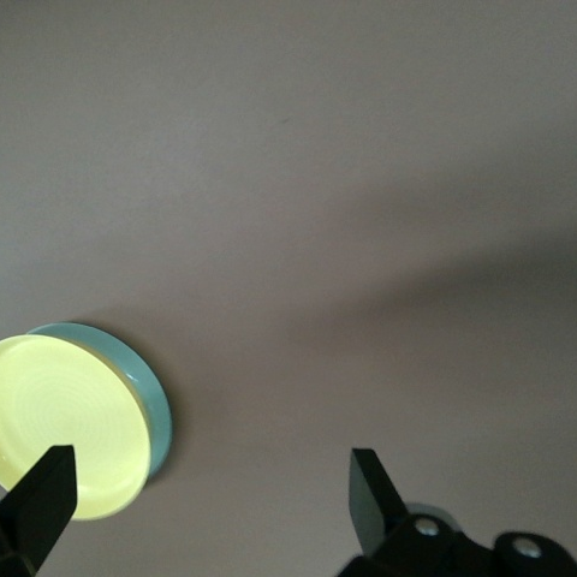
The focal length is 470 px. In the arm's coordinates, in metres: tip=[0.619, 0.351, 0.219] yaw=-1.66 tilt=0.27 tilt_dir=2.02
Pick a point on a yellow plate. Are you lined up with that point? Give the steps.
Yellow plate: pixel (39, 391)
Going straight down, the gripper lands at: (295, 298)
Gap right in the picture ≈ -0.228 m
Gap up in the picture ≈ -0.091 m
Picture right, in the arm's axes = (cos(yaw), sin(yaw)) = (cos(-1.66), sin(-1.66)) = (-0.089, -0.996)
Picture up, in the arm's axes = (-sin(yaw), cos(yaw)) = (0.996, -0.089)
Move = gap right * picture right + gap up * picture up = -0.228 * (-0.089, -0.996) + (-0.091) * (0.996, -0.089) = (-0.070, 0.235) m
Goal = tip + move = (0.619, 0.351) + (-0.070, 0.235) = (0.549, 0.586) m
Length of the move = sqrt((-0.070)^2 + 0.235^2) = 0.245 m
Lined up (within 0.02 m)? 0.245 >= 0.02, so no
